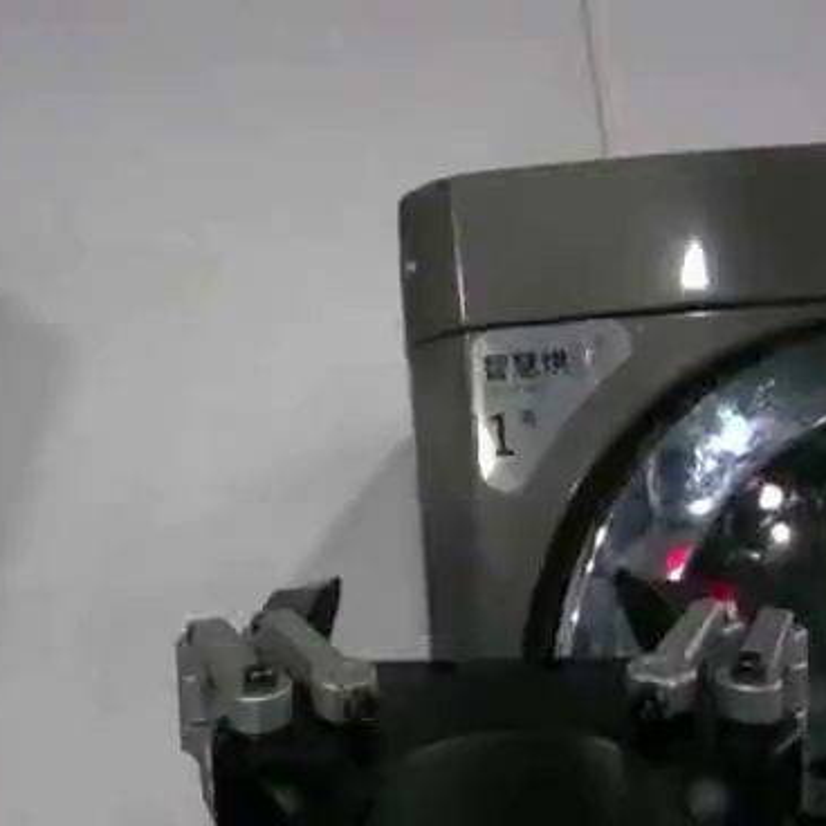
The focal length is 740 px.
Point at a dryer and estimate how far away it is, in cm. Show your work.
Pixel: (793, 362)
Endpoints: (782, 148), (798, 610)
Size in the image = sqrt((798 - 782)^2 + (610 - 148)^2) = 462 px
Physical size ≈ 37.4 cm
Distance from the camera = focal length * physical size / size in the image = 740 * 37.4 / 462 = 59.9 cm
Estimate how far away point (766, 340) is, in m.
0.572
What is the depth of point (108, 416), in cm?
151.1
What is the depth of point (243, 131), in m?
1.690
